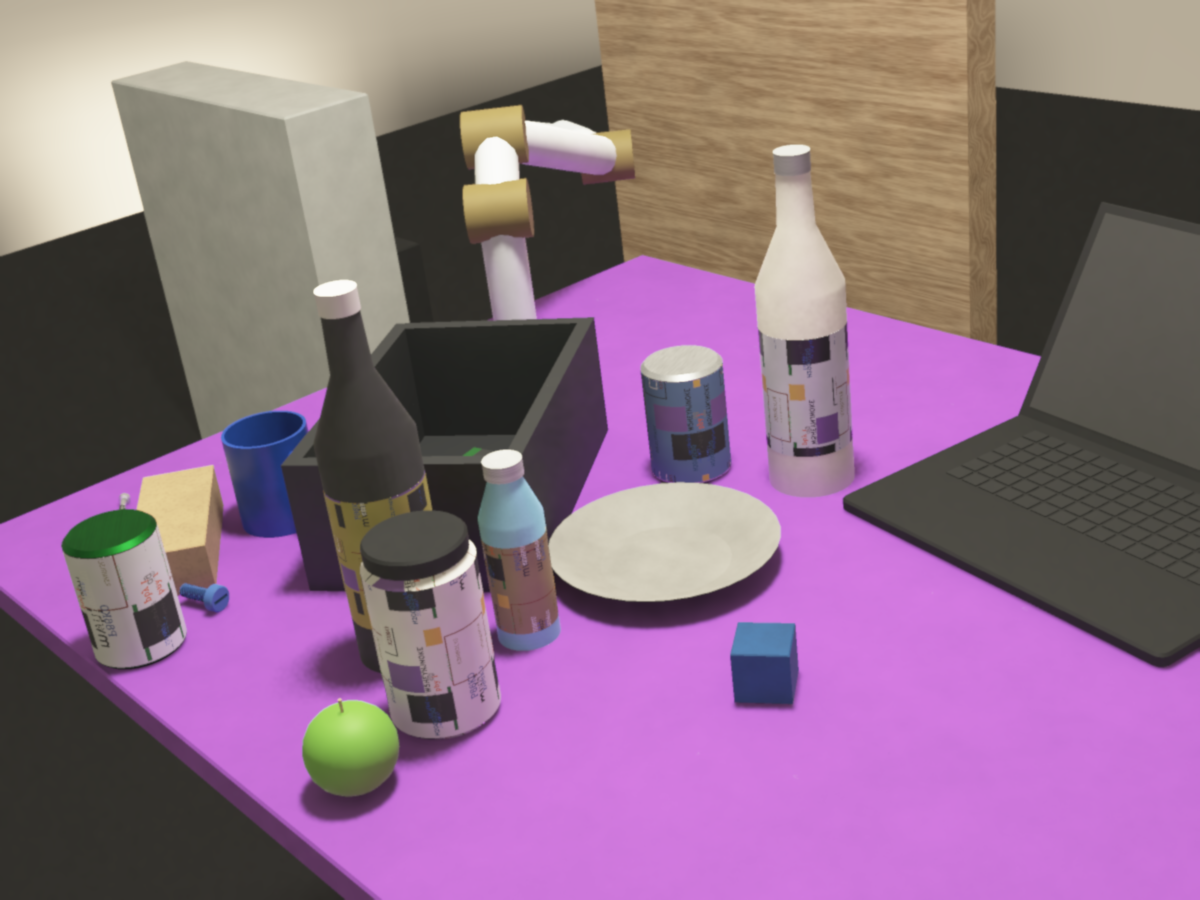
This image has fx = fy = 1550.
farther item, the surface at (x=117, y=229) vs the mug at (x=263, y=469): The surface at (x=117, y=229).
depth separation the surface at (x=328, y=465) to the plate at (x=664, y=541): 0.20 metres.
sensor-to-can at (x=686, y=414) distance: 1.37 metres.
